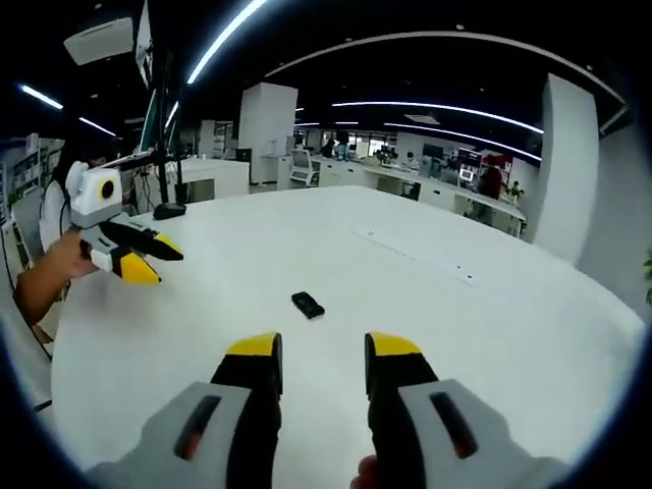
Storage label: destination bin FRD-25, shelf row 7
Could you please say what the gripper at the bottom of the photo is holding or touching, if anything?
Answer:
The gripper's jaws are open and aren't holding anything.
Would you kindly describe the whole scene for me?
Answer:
This is a wide-angle view of an open office with a dark ceiling, bright strip lights and white pillars. A large white table fills the foreground, with a gripper's yellow-tipped jaws at the bottom edge and a person holding a similar device on the left. Desks, chairs and a few people can be seen in the background.
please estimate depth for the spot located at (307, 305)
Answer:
9.3 in
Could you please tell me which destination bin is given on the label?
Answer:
Bin FRD-25
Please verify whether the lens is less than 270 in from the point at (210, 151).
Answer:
Yes
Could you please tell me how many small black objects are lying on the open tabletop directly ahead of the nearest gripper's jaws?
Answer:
Just one.
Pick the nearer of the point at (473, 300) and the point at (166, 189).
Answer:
The point at (473, 300)
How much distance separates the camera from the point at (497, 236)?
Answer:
23.1 in
